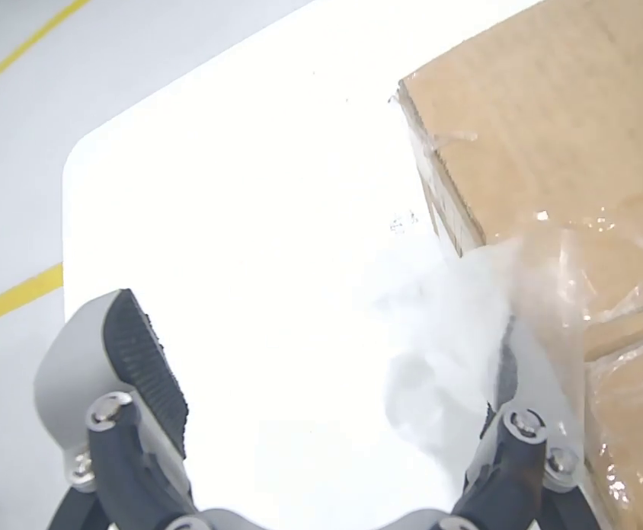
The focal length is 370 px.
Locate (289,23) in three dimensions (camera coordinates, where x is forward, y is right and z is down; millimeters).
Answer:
(424, -36, -269)

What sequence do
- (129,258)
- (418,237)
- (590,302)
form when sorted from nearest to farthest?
(590,302) < (418,237) < (129,258)

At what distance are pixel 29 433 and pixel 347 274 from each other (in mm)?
1499

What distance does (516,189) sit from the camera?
12.6 cm

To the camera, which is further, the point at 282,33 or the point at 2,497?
the point at 2,497

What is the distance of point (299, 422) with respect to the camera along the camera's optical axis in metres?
0.299

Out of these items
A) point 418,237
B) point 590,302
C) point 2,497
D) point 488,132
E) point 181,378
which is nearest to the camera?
point 590,302

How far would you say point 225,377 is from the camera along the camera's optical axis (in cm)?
33.5

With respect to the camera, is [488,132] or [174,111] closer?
[488,132]

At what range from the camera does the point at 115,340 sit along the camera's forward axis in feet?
0.301

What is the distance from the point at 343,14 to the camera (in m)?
0.398

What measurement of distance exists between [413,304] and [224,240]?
0.201 metres

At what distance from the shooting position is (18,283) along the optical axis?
1418 millimetres

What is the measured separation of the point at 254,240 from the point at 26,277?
1.525m

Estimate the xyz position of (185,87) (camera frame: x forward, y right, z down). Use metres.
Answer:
(0.453, -0.163, -0.212)

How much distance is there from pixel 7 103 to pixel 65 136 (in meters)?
0.604

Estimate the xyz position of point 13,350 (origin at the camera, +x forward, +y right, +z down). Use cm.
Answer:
(133.7, -118.8, 32.4)

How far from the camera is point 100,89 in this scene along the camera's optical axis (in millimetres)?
1534

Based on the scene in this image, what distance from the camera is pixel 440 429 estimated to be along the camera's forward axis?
0.852ft

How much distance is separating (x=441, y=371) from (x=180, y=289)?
26.9cm

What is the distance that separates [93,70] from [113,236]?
1.583 meters

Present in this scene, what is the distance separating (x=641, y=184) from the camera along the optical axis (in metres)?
0.111

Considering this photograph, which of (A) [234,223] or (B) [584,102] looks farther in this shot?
(A) [234,223]
